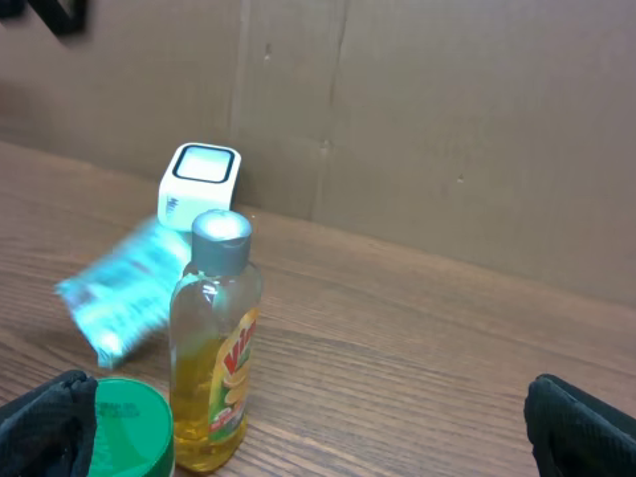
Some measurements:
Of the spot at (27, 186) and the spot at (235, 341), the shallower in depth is the spot at (235, 341).
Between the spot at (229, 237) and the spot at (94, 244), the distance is 35.1 cm.
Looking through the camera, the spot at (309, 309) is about 44.8 cm away.
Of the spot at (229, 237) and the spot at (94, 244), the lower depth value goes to the spot at (229, 237).
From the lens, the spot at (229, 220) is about 22.5 cm away.
